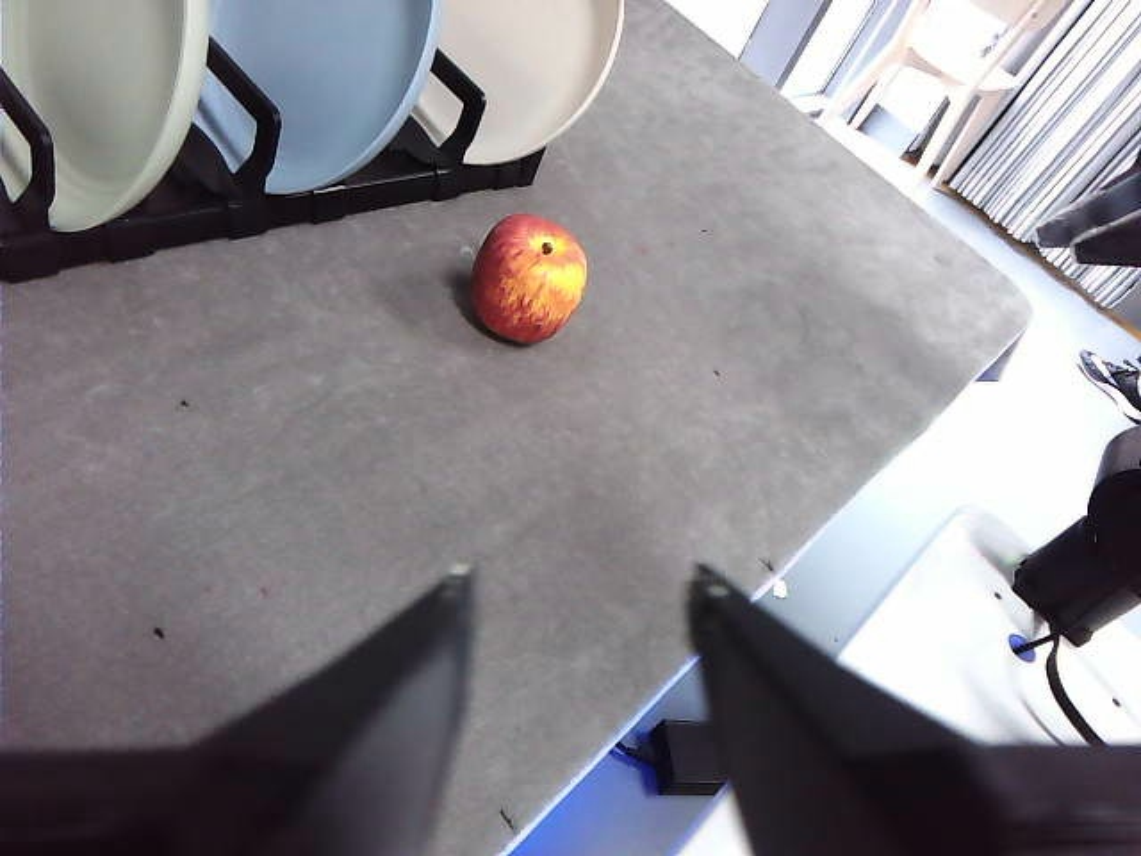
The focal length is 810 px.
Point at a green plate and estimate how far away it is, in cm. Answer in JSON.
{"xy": [91, 100], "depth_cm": 41.7}
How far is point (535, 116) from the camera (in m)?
0.581
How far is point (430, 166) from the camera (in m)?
0.578
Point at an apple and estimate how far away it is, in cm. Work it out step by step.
Location: (526, 275)
Edge pixels: (508, 341), (548, 219)
Apparent span = √((548 - 508)² + (341 - 219)²) = 128 px
Real span ≈ 7.9 cm
Depth = focal length × real span / apparent span = 810 × 7.9 / 128 = 50.0 cm
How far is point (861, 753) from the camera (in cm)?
7.6
